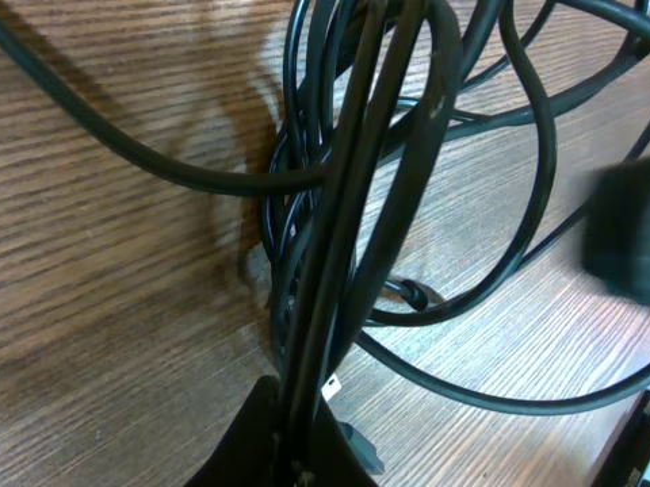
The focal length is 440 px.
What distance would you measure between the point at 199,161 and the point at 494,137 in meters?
0.15

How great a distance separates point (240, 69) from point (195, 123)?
20 mm

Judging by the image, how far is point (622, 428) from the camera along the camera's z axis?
18.01 inches

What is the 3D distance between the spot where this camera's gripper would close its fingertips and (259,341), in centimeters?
4.1

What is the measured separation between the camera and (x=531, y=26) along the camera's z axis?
0.22 m

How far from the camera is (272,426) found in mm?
70

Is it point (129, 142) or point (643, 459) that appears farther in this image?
point (643, 459)

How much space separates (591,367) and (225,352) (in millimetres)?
342

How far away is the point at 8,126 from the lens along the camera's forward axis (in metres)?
0.08

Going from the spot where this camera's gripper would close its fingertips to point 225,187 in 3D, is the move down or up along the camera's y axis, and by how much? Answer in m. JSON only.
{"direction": "up", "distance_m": 0.048}

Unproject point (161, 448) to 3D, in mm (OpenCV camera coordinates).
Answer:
(-45, 56, 116)

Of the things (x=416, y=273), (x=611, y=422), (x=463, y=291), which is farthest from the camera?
(x=611, y=422)

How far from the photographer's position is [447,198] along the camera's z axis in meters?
0.19

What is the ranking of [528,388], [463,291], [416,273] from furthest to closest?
[528,388] > [463,291] > [416,273]

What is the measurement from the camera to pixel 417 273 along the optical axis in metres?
0.19

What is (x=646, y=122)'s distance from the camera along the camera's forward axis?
370 millimetres

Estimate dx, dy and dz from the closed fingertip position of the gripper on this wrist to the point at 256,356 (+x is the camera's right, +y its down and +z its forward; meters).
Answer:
(-0.013, 0.001, 0.039)

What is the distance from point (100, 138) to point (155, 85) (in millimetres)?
20

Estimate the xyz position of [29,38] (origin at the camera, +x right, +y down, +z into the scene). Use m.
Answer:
(-0.060, -0.042, 0.084)

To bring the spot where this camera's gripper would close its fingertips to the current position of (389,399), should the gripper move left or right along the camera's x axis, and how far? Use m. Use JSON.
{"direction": "right", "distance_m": 0.035}

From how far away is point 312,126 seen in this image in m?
0.13

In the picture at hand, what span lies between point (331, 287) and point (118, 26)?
76mm

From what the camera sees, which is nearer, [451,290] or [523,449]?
[451,290]

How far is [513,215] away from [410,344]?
0.320ft

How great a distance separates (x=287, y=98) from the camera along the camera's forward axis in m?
0.12

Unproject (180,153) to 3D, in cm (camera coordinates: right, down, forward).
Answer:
(-3.7, -2.3, 10.9)

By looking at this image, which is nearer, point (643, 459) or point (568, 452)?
point (568, 452)
